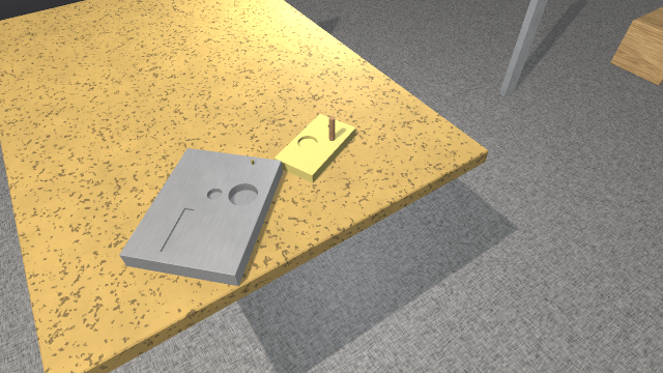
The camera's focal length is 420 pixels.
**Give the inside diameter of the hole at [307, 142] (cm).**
3.2

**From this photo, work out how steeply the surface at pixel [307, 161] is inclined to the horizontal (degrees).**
0

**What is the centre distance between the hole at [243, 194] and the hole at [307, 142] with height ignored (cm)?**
14.9

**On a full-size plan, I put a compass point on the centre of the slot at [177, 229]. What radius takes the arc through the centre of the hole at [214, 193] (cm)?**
7.3

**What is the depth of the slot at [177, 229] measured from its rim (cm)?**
0.3

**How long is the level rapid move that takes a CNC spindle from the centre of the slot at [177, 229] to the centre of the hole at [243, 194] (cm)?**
10.0

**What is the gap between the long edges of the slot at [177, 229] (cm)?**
1.5

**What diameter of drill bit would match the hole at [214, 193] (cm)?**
2.2

